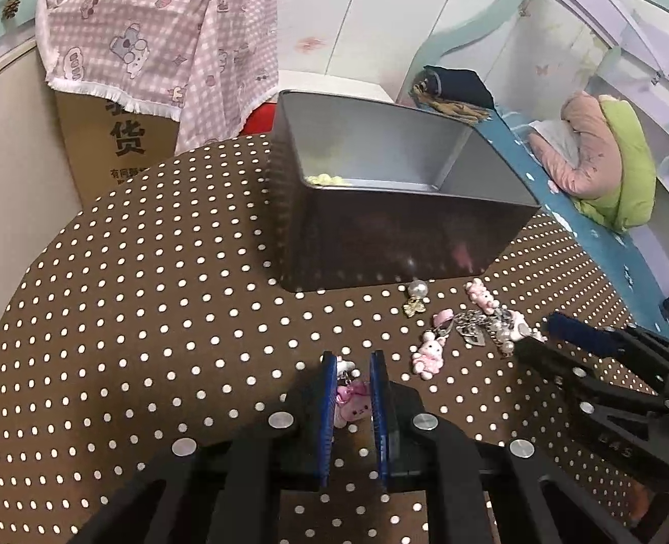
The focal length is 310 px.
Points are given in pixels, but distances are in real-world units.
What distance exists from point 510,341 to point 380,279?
0.304ft

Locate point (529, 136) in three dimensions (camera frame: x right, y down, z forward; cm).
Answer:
(95.7, -69.2, 125.1)

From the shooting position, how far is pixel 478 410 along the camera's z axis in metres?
0.144

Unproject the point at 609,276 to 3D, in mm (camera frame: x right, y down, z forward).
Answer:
(1006, 7, 837)

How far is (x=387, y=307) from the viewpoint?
0.565 ft

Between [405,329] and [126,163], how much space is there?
860 mm

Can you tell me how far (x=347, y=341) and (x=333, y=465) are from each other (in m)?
0.061

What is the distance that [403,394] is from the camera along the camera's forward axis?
8.8cm

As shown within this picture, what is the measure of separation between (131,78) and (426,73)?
1187 mm

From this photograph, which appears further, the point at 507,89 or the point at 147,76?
the point at 507,89

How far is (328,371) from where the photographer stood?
0.100 metres

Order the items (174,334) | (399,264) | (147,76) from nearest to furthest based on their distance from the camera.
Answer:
(174,334) < (399,264) < (147,76)

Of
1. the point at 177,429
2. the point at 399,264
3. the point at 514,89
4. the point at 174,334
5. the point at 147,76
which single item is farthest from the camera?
the point at 514,89

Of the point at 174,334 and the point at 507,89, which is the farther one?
the point at 507,89

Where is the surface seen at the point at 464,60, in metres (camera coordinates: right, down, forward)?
(0.623, -1.064, 1.213)

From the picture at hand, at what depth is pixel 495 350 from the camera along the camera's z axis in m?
0.170

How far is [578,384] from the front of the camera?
11.8 centimetres

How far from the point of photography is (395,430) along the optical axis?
0.233 feet

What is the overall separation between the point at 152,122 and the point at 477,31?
4.697 ft

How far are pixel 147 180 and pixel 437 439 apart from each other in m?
0.225

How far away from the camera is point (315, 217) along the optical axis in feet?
0.401

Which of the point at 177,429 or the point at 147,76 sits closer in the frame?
the point at 177,429

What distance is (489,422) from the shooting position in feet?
0.463
